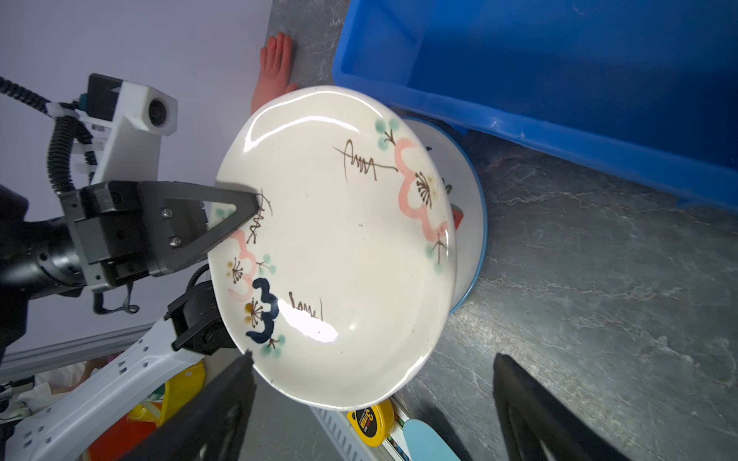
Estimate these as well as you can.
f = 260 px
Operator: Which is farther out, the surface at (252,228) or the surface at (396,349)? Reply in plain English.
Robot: The surface at (252,228) is farther.
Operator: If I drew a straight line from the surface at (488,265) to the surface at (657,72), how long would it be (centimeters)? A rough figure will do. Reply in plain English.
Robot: Straight line: 17 centimetres.
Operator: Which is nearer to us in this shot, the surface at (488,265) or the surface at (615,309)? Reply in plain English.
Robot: That's the surface at (615,309).
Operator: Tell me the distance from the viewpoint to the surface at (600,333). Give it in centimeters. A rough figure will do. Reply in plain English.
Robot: Looks like 19 centimetres.
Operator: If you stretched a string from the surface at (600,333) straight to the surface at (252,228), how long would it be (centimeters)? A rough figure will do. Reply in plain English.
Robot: Somewhere around 28 centimetres.
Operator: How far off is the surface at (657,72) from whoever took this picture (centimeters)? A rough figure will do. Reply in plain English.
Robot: 17 centimetres from the camera.
